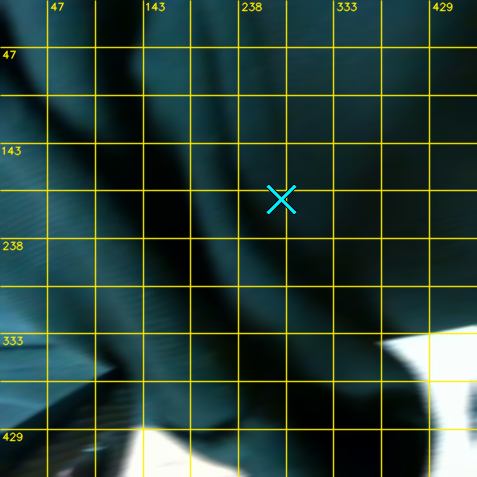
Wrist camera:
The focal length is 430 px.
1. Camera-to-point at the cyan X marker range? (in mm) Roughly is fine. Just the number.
88
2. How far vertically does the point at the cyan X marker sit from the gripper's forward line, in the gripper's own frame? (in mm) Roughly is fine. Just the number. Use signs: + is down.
-41
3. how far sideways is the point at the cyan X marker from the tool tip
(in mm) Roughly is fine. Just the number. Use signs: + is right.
-4
